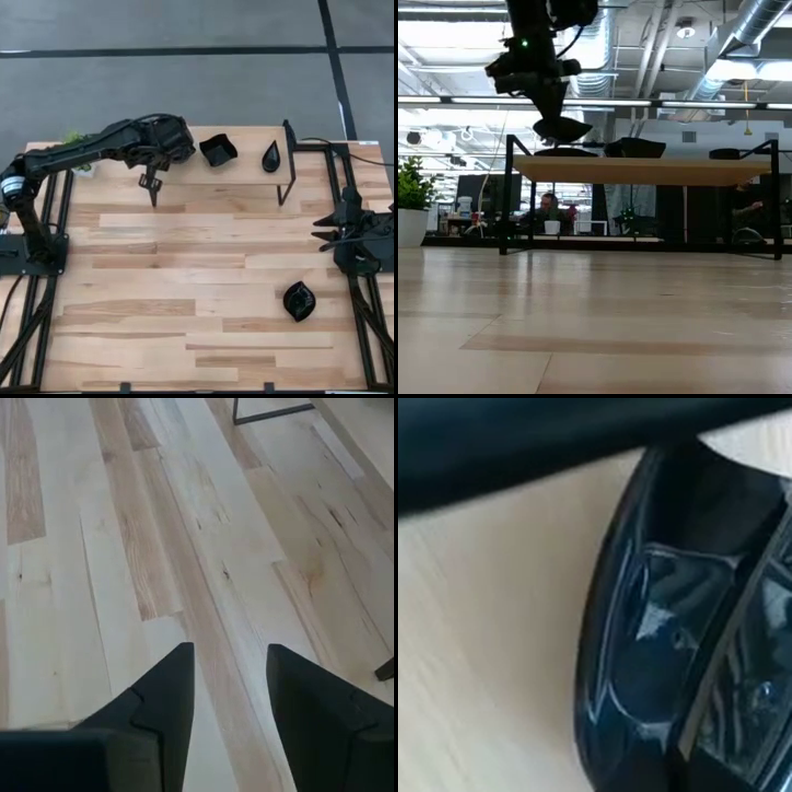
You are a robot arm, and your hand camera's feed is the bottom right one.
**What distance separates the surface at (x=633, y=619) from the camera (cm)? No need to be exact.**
Maybe 13cm.

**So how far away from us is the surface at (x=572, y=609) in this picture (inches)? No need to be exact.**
Estimated at 6in.

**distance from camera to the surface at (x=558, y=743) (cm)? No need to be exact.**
Estimated at 16cm.

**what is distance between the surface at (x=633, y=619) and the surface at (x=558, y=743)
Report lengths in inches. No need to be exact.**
Around 2in.

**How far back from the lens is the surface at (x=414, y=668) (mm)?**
Around 143mm.

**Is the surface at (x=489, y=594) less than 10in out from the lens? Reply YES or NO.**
YES

